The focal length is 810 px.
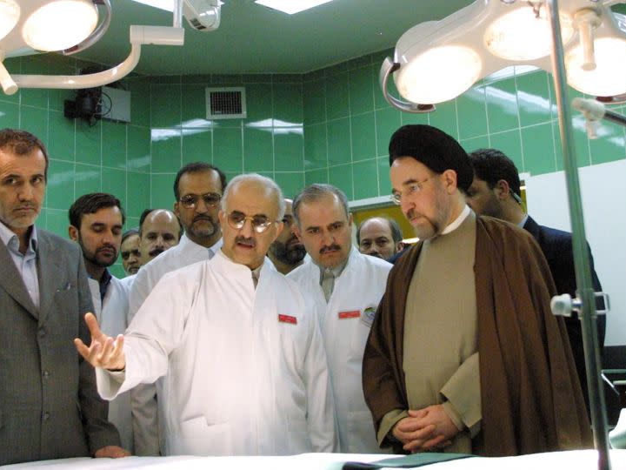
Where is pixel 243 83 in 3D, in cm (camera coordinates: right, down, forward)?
(-67, -146, 779)

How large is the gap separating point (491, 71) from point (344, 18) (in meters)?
4.85

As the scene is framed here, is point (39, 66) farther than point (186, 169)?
Yes

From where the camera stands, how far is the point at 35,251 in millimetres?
2507

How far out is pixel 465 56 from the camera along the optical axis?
1916 mm

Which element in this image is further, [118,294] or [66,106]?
[66,106]

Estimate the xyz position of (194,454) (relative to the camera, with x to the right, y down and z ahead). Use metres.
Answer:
(-0.36, 0.67, 2.44)

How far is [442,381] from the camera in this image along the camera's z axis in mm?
2540

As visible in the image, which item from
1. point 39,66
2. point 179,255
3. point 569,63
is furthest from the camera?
point 39,66

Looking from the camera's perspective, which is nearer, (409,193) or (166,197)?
(409,193)

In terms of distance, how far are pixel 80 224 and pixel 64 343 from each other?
1477mm

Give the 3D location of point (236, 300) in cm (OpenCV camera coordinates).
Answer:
(-25, 22, 266)

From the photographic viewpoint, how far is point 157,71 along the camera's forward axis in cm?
759

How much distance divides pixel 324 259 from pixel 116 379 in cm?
121

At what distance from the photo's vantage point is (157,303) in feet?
8.35

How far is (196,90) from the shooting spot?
775cm

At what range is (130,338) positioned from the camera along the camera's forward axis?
94.8 inches

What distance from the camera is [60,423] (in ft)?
7.67

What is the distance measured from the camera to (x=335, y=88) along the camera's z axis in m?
7.74

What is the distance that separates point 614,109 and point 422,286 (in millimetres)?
3953

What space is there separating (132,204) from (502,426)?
5.55 m

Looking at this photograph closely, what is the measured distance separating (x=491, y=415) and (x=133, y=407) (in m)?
1.28

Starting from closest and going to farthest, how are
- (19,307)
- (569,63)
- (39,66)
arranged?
1. (569,63)
2. (19,307)
3. (39,66)
